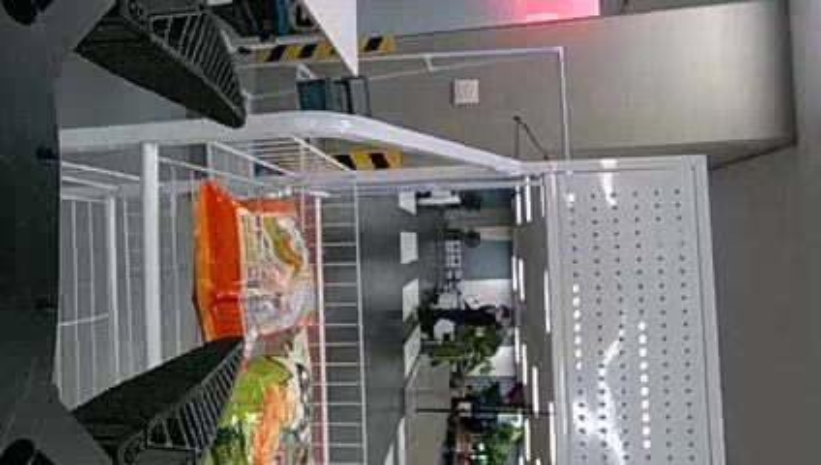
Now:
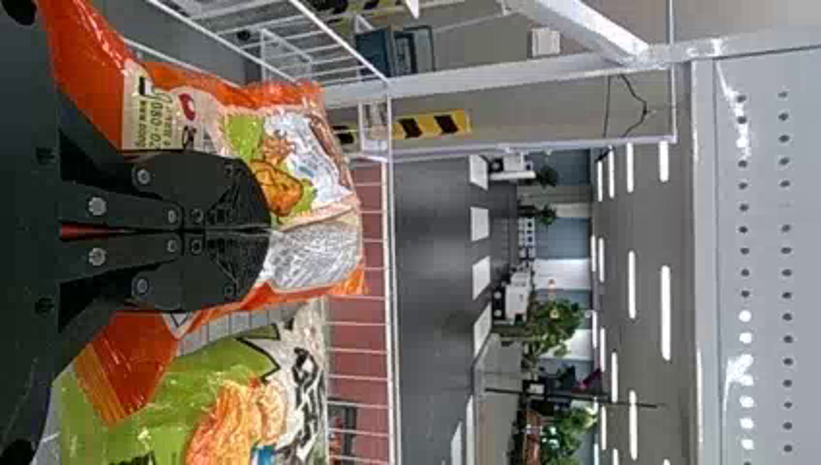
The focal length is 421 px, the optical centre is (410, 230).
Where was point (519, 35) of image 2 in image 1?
[443, 86]
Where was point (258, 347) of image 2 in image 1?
[278, 362]
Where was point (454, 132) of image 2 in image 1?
[385, 168]
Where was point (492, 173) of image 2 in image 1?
[421, 198]
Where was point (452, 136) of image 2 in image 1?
[383, 171]
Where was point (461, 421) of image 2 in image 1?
[393, 443]
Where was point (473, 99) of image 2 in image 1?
hidden
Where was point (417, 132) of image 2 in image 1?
[351, 166]
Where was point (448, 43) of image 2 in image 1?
[381, 89]
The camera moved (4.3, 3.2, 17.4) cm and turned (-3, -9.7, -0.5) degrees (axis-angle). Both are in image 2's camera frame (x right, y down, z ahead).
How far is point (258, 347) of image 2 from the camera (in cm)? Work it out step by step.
In image 1: (278, 362)
Lens distortion: small
Without the rotation = (278, 362) rotated by (3, 9.7, 0.5) degrees = (353, 333)
Shift in x = 353 − 258 = 95 px
Pixels from centre = 353 − 410 = -57 px
Depth = (focal length × move right − pixels from centre × move ahead) / shift = (421 × 4.3 − (-57) × 17.4) / 95 = (1810.3 − (-991.8)) / 95 = 2802.1 / 95 = 29.5 cm
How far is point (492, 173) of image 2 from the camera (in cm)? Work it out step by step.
In image 1: (421, 198)
Lens distortion: small
Without the rotation = (421, 198) rotated by (3, 9.7, 0.5) degrees = (494, 175)
Shift in x = 494 − 492 = 2 px, too small to triangulate
Depth by eye ≈ 867.5 cm
